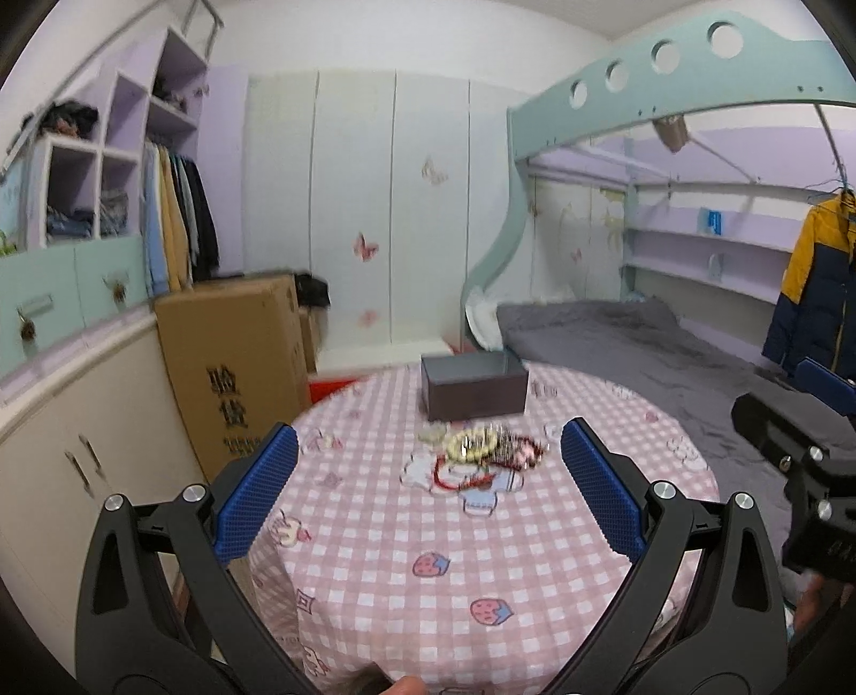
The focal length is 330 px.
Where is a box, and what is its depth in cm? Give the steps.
Position in the image: (474, 384)
Edge pixels: (422, 390), (527, 381)
Size in the image = √((527 − 422)² + (390 − 381)²) = 105 px
True size ≈ 14.6 cm
Depth = focal length × true size / size in the image = 330 × 14.6 / 105 = 45.9 cm
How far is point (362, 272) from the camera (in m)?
1.58
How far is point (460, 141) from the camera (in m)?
1.49
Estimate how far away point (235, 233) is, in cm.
131.0
